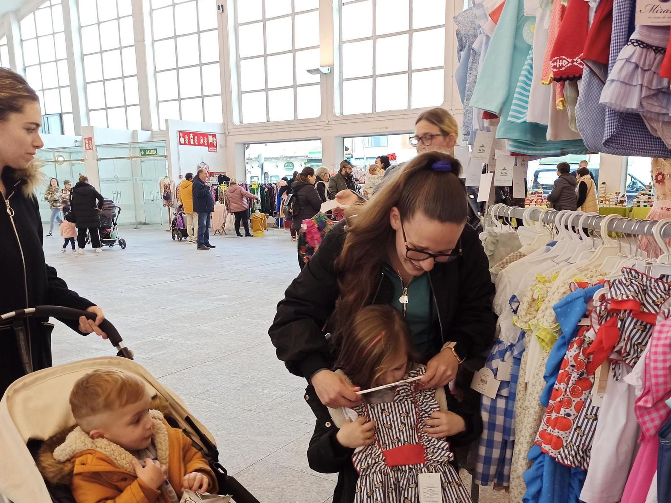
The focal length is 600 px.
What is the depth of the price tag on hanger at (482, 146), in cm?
253.9
